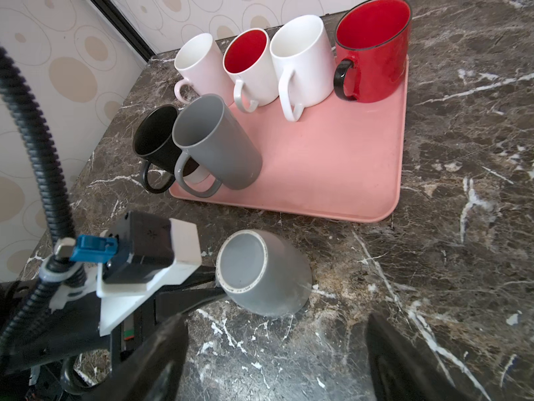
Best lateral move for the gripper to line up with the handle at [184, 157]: left.
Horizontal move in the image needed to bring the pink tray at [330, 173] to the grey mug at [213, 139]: left.
